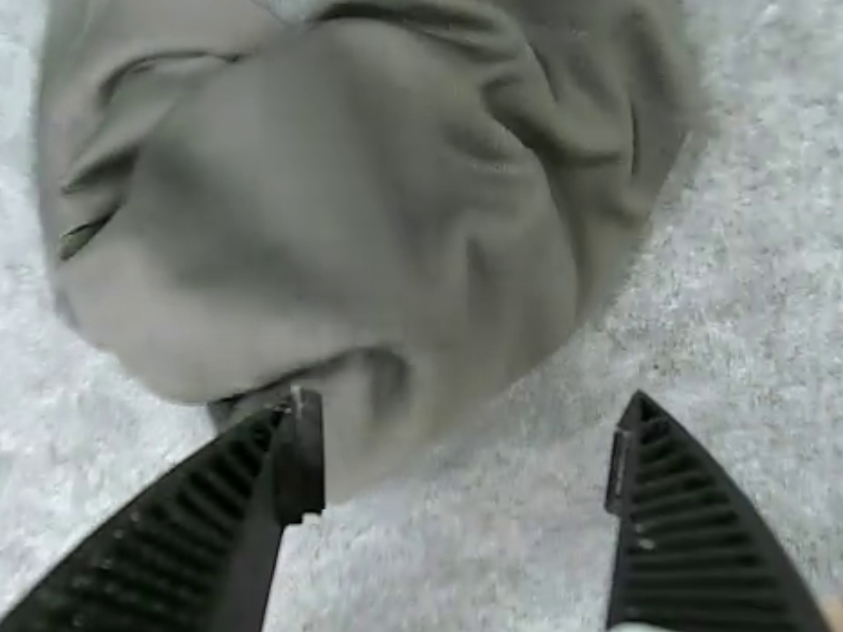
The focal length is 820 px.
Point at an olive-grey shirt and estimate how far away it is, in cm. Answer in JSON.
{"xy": [361, 185], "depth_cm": 23.8}
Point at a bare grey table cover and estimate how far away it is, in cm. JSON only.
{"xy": [813, 219], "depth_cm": 26.3}
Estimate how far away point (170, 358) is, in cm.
24.6
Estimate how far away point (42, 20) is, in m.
0.251
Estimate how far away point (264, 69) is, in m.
0.238
